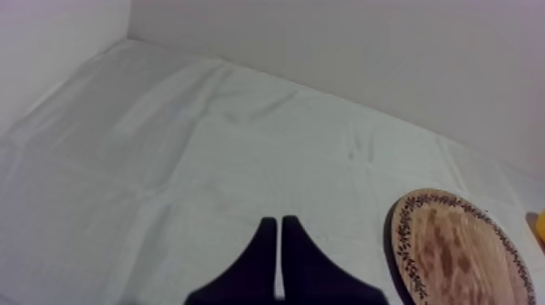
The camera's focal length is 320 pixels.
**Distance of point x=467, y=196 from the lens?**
49.3 centimetres

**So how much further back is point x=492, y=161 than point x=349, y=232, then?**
27.7 centimetres

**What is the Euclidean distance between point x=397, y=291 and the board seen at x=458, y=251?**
13.4 centimetres

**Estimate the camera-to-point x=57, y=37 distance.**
41.9 centimetres

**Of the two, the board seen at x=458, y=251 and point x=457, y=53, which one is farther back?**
point x=457, y=53

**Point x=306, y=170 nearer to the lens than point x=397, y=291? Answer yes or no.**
no

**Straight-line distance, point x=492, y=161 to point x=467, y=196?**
25.1 centimetres

